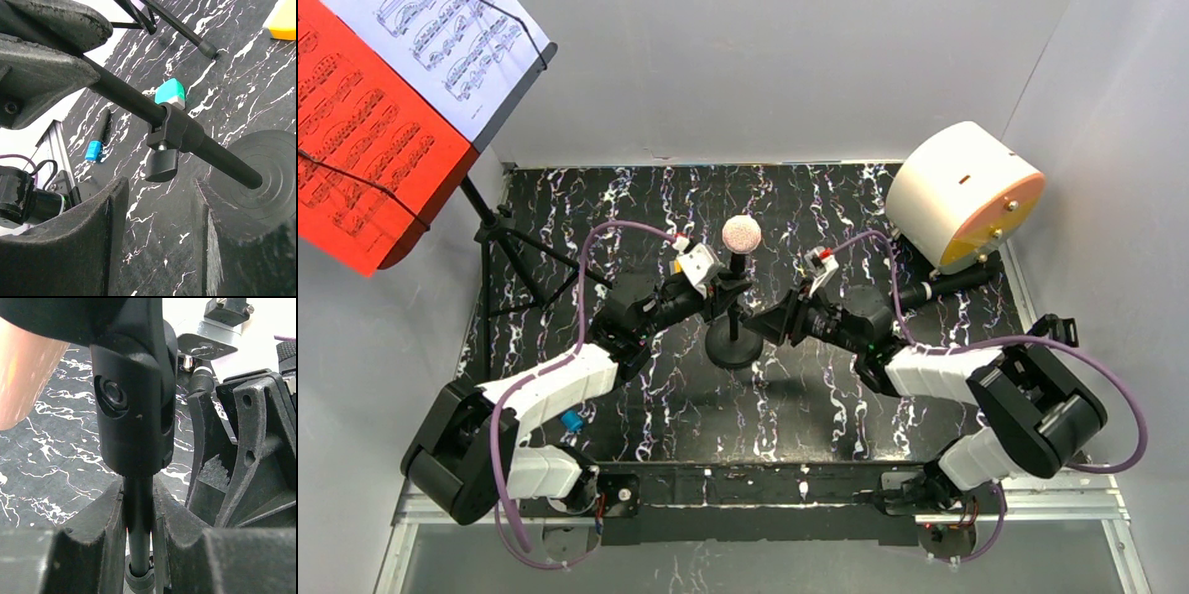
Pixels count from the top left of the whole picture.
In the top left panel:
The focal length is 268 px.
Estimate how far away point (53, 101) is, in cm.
11.9
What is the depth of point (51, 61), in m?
0.092
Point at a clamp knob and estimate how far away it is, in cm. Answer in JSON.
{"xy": [162, 165], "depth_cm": 14.4}
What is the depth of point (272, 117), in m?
0.277
